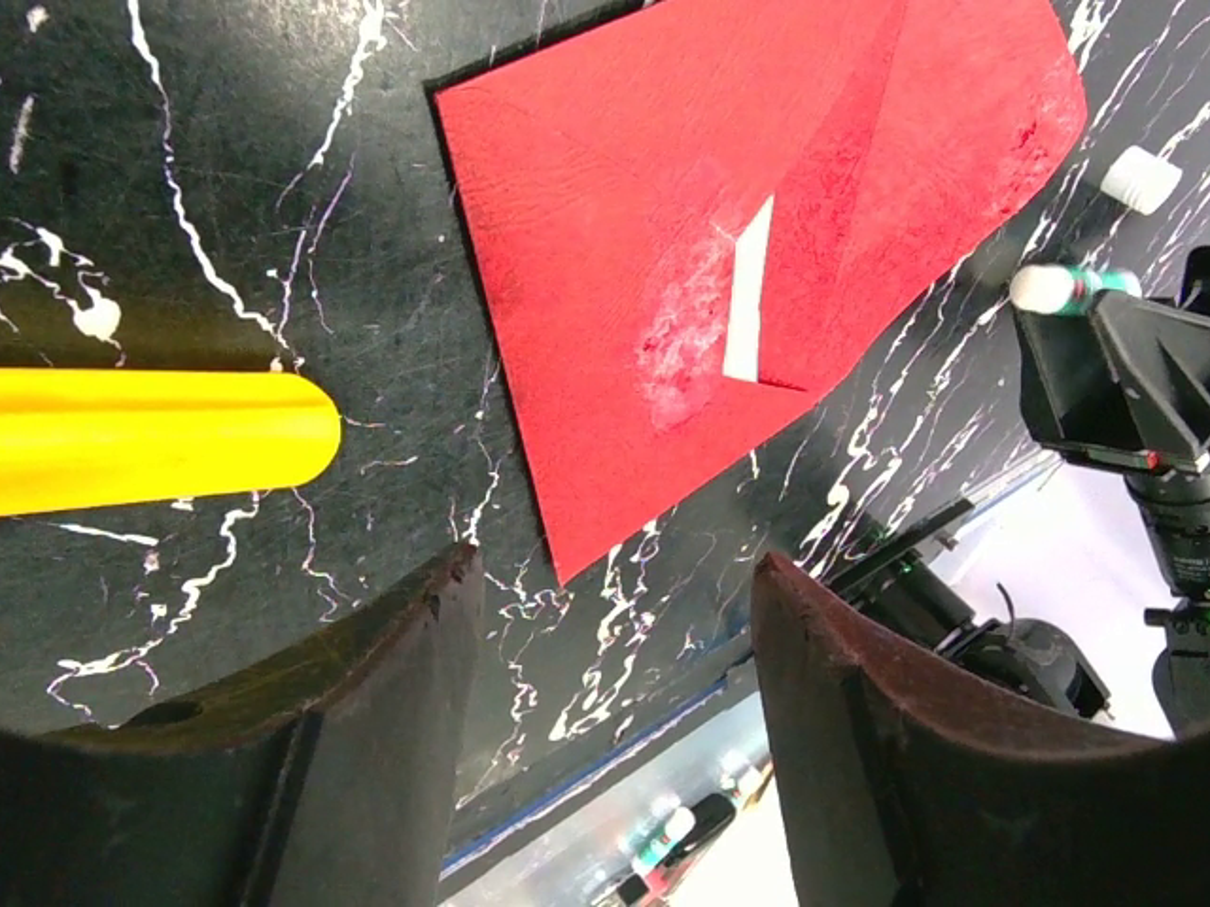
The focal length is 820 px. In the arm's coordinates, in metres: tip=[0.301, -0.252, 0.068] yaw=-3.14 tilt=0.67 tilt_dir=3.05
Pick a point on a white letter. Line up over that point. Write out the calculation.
White letter: pixel (749, 293)
Where the gripper would land: (465, 392)
Offset right in the image ≈ 0.081 m
Offset up in the image ≈ -0.014 m (measured parallel to the ground, though from here the point appears above the landing spot)
Image right, in the arm's axes = (cos(yaw), sin(yaw)) = (cos(-3.14), sin(-3.14)) = (-1.000, -0.002)
Image up, in the arm's axes = (-sin(yaw), cos(yaw)) = (0.002, -1.000)
Move = offset right * image right + offset up * image up = 0.081 * (-1.000, -0.002) + (-0.014) * (0.002, -1.000) = (-0.081, 0.014) m
Target = tip + move = (0.301, -0.252) + (-0.081, 0.014) = (0.220, -0.238) m
Length of the move = sqrt((-0.081)^2 + 0.014^2) = 0.082 m
Lined up before the move (within 0.02 m)? 0.082 >= 0.02, so no
